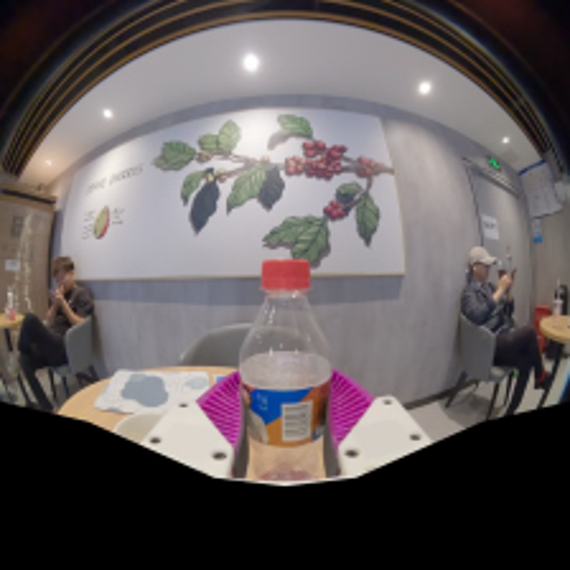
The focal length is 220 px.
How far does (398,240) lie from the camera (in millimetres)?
1264

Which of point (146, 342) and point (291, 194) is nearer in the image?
point (291, 194)

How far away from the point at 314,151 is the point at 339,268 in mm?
779

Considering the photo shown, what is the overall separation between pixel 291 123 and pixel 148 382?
1627 millimetres

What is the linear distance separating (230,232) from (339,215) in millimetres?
660

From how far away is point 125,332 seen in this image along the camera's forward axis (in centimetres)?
135.2

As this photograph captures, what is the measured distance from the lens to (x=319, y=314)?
131.3 centimetres

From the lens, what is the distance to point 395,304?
4.304 feet

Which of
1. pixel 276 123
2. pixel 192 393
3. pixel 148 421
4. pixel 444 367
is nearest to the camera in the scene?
pixel 148 421

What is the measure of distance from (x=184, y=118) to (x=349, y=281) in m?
1.769

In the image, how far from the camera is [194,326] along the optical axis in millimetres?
1339

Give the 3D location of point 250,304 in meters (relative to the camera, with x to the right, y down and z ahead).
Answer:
(-0.208, 0.121, 1.329)

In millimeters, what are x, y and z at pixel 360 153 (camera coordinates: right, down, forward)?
(503, -873, 1251)

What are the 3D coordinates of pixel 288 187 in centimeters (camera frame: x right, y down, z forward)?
(2.2, -58.6, 126.0)

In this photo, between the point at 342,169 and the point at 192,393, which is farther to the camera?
the point at 342,169

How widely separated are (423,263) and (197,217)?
151.5cm

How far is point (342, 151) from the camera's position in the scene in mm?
1251

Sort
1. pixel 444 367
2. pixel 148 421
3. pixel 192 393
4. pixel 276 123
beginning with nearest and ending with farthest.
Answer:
1. pixel 148 421
2. pixel 192 393
3. pixel 276 123
4. pixel 444 367

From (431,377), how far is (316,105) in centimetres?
226.0

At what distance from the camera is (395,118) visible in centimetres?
127.9

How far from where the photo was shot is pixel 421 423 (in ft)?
3.703

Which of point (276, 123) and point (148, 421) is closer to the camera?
point (148, 421)

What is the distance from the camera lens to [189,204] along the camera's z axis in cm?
126.7
